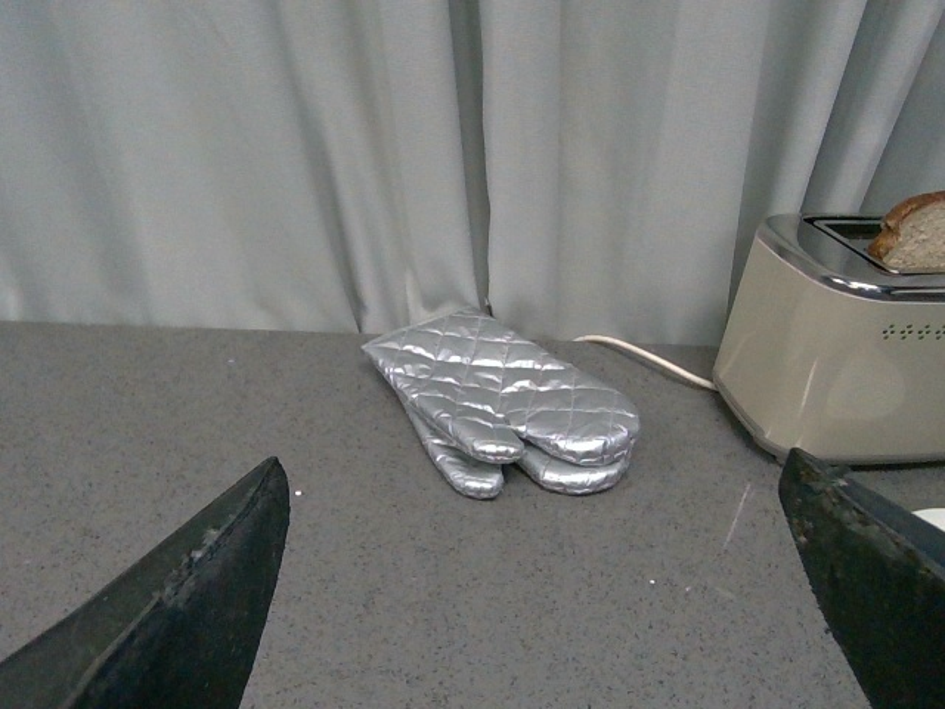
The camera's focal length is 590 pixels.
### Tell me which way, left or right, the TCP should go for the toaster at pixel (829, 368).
Right

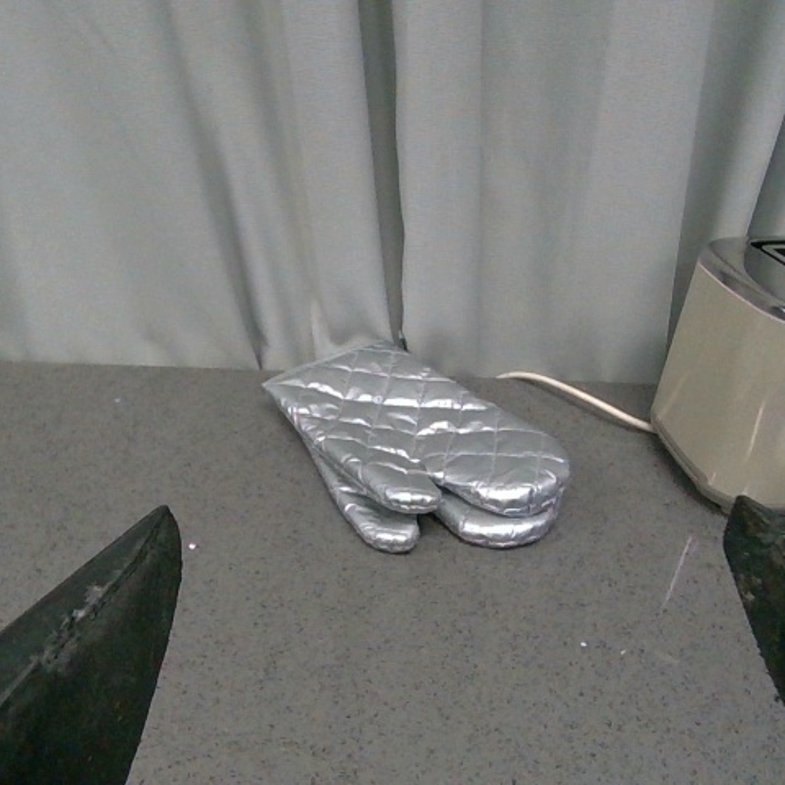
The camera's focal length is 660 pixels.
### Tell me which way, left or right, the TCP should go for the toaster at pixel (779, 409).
Right

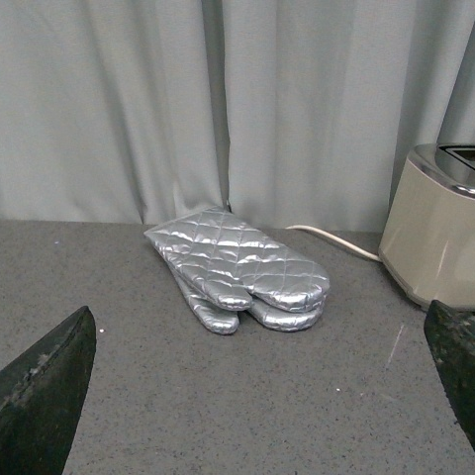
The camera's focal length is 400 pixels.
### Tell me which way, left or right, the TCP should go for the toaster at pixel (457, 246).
Right

